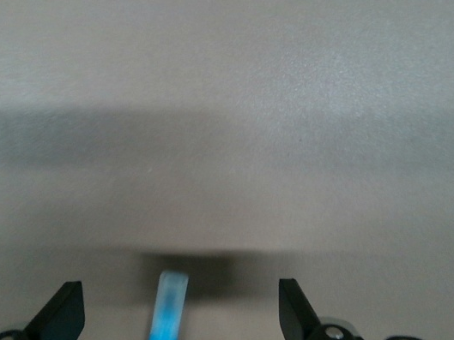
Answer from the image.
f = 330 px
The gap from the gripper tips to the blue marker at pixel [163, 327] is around 1.2 in.
